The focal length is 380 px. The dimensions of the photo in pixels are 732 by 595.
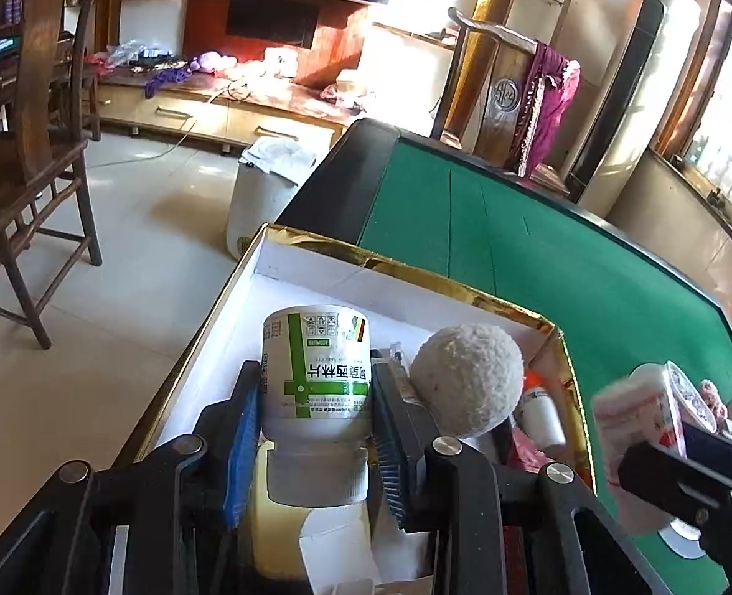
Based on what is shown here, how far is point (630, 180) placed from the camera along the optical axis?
65.22 inches

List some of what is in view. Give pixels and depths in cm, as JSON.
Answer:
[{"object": "fuzzy white ball", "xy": [469, 382], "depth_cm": 18.0}, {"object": "table", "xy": [556, 251], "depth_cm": 45.0}, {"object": "green-labelled bottle", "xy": [317, 376], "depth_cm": 9.8}]

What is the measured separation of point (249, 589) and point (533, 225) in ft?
1.635

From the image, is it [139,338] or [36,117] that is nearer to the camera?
[36,117]

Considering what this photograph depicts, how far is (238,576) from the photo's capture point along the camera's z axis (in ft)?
0.372

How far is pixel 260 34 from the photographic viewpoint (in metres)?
1.714

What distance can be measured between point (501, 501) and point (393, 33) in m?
2.169

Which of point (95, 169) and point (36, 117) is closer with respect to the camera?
point (36, 117)

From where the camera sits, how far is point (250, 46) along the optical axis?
1765mm

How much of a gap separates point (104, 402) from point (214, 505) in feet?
3.395

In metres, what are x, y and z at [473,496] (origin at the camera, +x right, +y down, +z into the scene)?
(0.022, 0.038, 0.065)

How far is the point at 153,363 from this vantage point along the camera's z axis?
0.960 m

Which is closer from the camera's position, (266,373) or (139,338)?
(266,373)

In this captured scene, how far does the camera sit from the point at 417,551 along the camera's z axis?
13.8 centimetres

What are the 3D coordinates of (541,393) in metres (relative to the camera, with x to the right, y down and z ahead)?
(0.120, 0.064, 0.234)

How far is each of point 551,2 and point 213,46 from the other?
190.5cm

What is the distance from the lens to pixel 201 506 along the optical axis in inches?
2.46

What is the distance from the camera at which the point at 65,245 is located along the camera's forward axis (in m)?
1.083
